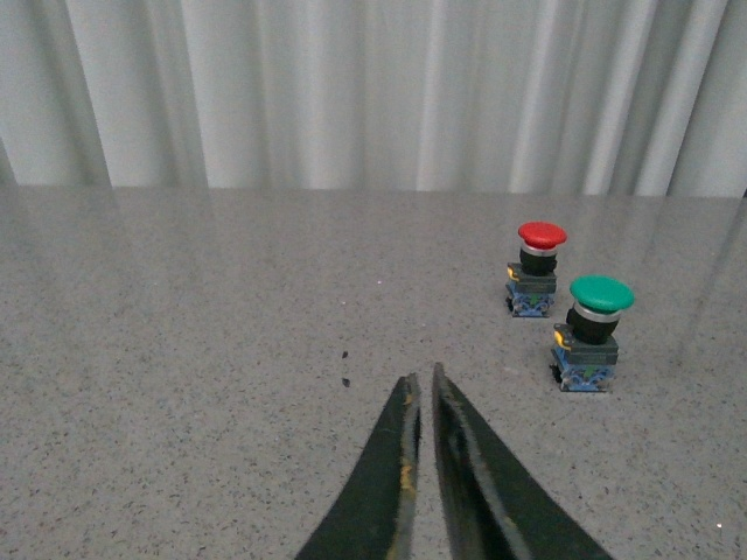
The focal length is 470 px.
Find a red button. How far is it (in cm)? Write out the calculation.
Position in the image: (543, 236)
Edges: (521, 235), (566, 235)
Apparent size = 566 - 521 = 45 px
True size ~ 3.6 cm
Distance = focal length * true size / apparent size = 470 * 3.6 / 45 = 37.6 cm
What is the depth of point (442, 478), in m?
0.087
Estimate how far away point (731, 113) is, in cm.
65.4
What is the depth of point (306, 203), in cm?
65.4
